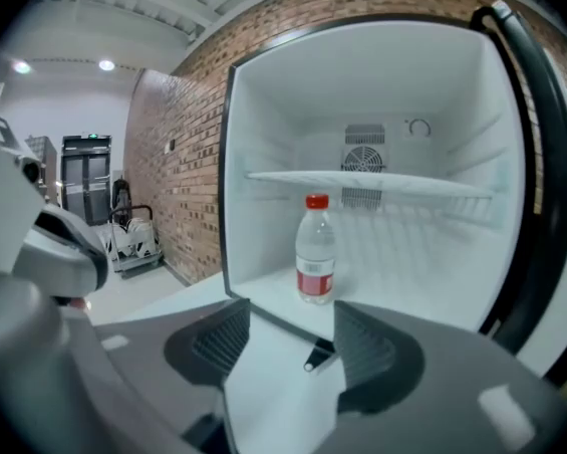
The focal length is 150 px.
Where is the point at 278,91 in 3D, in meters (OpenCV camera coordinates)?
(-0.013, -0.275, 0.250)

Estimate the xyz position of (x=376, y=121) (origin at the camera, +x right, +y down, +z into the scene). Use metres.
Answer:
(0.203, -0.236, 0.261)

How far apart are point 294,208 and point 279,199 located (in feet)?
0.21

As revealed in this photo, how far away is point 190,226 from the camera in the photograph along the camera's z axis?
1.13 metres

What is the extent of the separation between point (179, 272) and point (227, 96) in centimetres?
182.7

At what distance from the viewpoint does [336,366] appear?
0.555ft

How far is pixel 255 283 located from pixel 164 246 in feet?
6.58

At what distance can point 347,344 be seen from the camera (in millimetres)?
76

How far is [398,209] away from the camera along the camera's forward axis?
273 millimetres

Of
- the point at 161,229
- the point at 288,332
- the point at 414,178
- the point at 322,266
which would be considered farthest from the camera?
the point at 161,229

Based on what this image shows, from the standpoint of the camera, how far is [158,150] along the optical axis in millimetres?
1427

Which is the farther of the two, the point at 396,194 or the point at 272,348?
the point at 396,194

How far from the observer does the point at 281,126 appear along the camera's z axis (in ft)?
1.03

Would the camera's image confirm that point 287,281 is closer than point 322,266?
No

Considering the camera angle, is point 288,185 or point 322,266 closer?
point 322,266

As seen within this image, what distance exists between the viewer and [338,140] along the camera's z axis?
317 millimetres

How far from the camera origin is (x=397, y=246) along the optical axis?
28.1cm

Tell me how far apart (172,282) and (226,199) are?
72.91 inches

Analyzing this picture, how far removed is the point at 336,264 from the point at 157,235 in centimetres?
236.4

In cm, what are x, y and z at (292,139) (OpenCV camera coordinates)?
(2.2, -22.5, 35.7)

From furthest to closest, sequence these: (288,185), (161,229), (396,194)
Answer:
(161,229), (288,185), (396,194)

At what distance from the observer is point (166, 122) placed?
1.25 meters

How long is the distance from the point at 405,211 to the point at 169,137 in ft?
6.31
